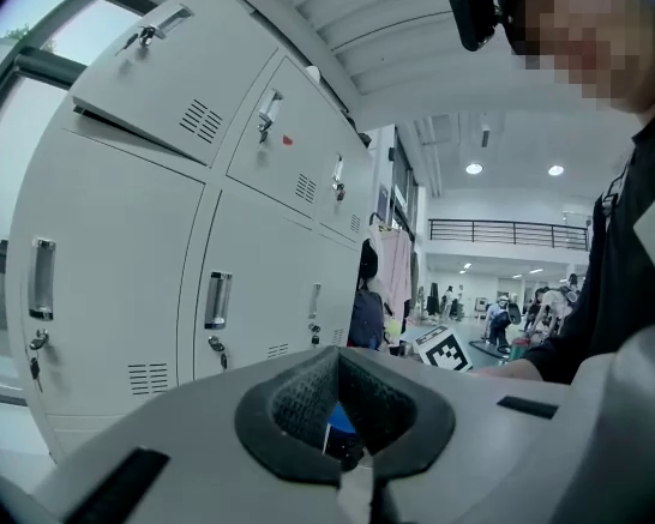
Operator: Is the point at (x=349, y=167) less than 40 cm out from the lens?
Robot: no
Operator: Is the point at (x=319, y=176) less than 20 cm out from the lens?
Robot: no
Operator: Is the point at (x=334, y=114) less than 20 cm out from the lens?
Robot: no
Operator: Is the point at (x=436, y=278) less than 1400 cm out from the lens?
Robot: yes
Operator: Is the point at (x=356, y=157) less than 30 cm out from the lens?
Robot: no
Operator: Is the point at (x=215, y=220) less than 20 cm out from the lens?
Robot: no
